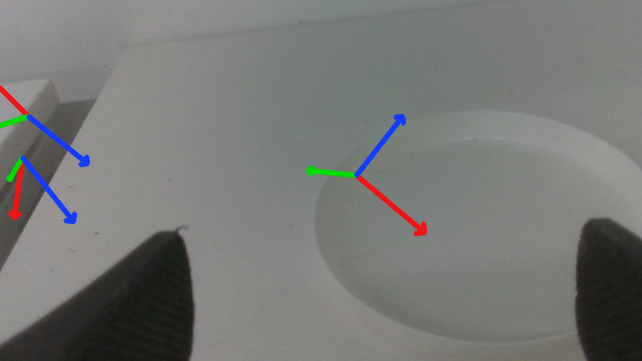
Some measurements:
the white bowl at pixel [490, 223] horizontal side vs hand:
Right.
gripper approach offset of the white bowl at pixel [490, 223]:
19.9 cm.
